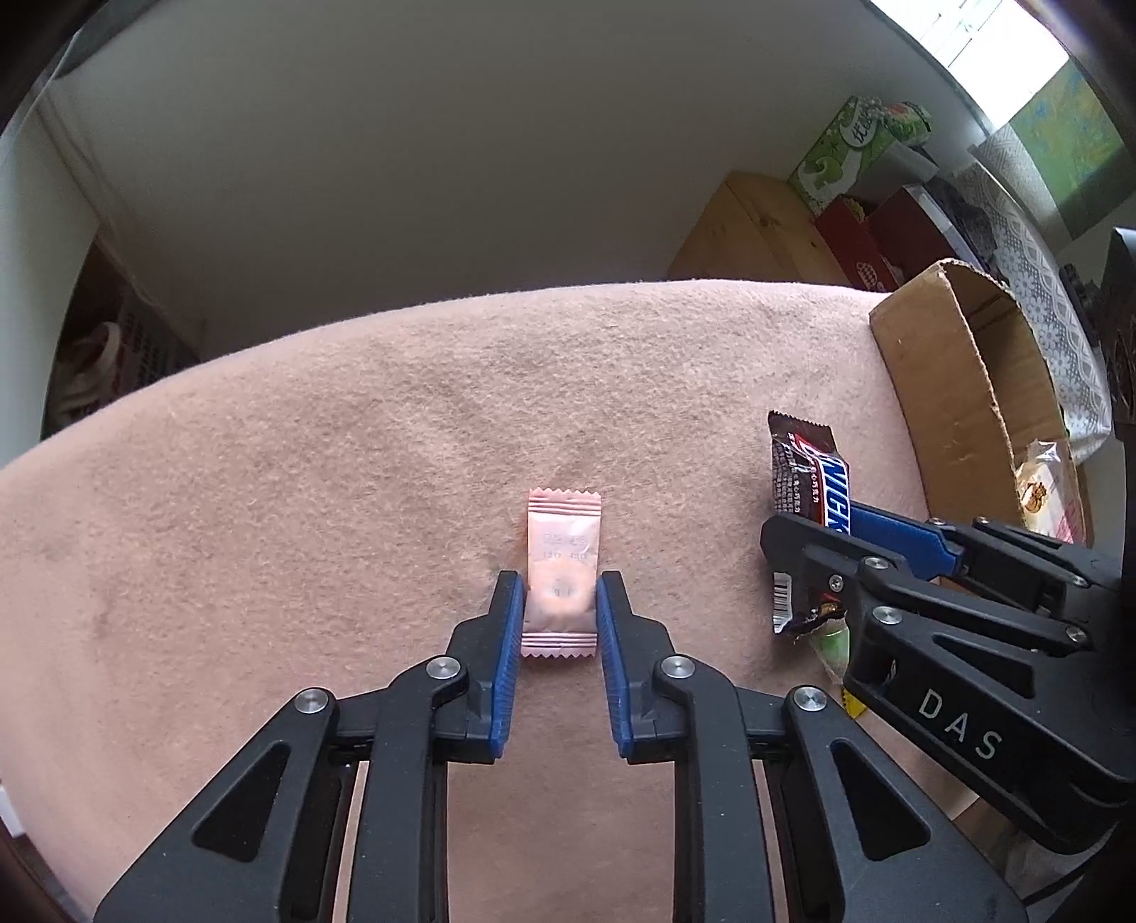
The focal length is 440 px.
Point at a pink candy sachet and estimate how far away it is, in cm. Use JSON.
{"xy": [565, 526], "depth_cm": 12.6}
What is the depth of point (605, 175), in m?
0.56
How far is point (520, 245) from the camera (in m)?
0.68
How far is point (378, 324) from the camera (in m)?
0.14
